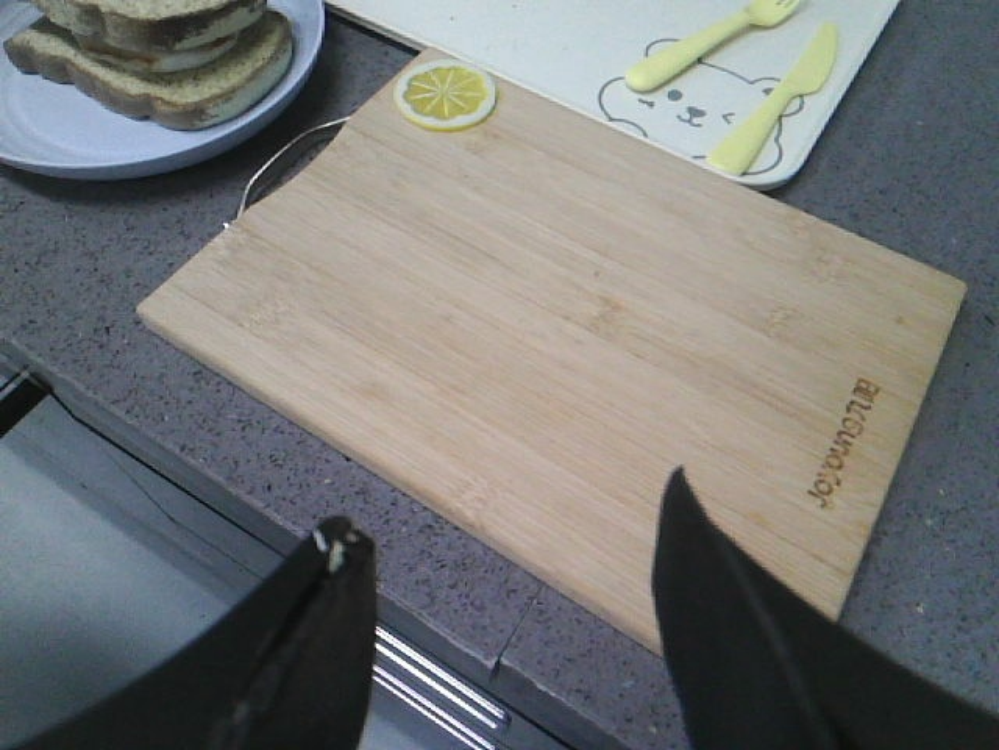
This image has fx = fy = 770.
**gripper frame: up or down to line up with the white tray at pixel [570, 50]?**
It's up.

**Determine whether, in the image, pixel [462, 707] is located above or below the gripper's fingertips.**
In the image, pixel [462, 707] is below the gripper's fingertips.

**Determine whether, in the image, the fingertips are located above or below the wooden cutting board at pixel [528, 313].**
In the image, the fingertips are below the wooden cutting board at pixel [528, 313].

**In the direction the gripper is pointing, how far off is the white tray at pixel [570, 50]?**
Estimated 43.7 cm.

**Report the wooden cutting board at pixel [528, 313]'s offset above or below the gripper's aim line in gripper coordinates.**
You'd move 3.9 cm down.

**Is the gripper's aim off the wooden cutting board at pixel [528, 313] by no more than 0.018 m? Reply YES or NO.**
NO

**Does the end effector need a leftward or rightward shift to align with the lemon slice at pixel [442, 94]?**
Left, judging by the image.

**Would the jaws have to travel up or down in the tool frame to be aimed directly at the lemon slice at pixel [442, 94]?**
It's up in the gripper's frame.

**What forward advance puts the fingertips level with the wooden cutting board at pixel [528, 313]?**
25.6 cm ahead.

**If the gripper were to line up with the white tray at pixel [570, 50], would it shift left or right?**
Right, no doubt.

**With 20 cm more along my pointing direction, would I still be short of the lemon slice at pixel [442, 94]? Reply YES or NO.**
YES

